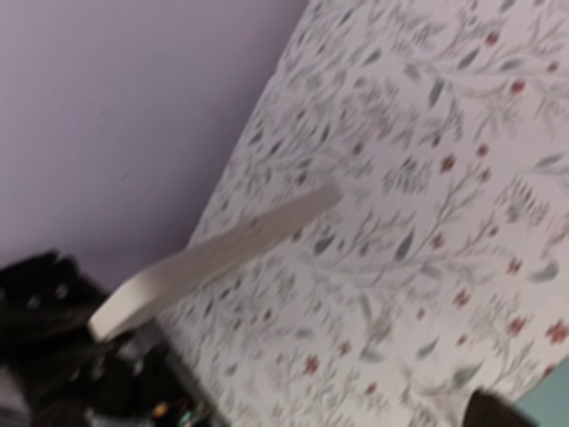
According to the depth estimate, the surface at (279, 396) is 48.4 centimeters from the camera.
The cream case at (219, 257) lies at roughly 18.9 centimeters from the camera.
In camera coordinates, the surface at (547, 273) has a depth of 32.2 centimeters.
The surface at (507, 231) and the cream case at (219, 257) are 27.8 centimeters apart.
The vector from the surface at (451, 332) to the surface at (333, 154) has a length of 27.3 centimeters.
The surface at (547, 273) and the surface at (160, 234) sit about 62.8 centimeters from each other.
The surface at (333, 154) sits 56.1 centimeters from the camera.
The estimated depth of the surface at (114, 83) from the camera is 66.6 centimeters.
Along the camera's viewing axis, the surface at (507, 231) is 36.1 centimeters out.
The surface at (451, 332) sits 36.9 centimeters from the camera.
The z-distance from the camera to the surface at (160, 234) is 78.3 centimeters.
